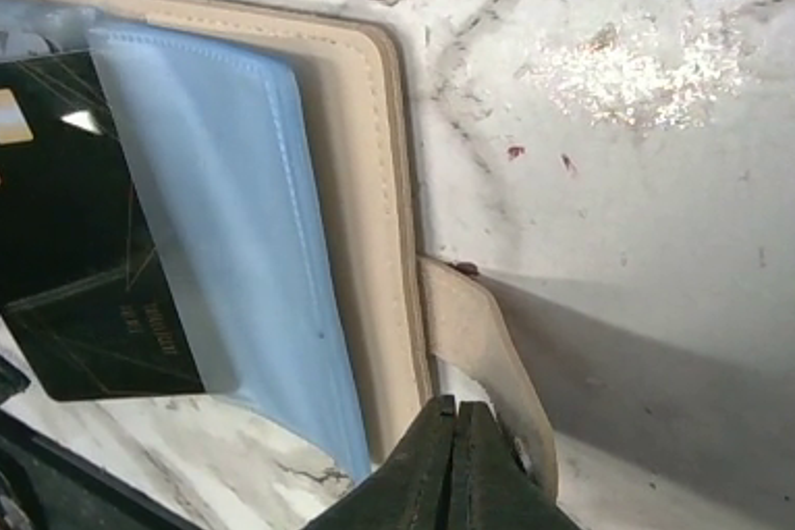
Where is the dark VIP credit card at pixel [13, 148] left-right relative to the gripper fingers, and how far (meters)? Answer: left: 0.088 meters
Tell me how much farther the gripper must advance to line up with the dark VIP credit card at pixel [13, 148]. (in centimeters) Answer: approx. 4.6 centimeters
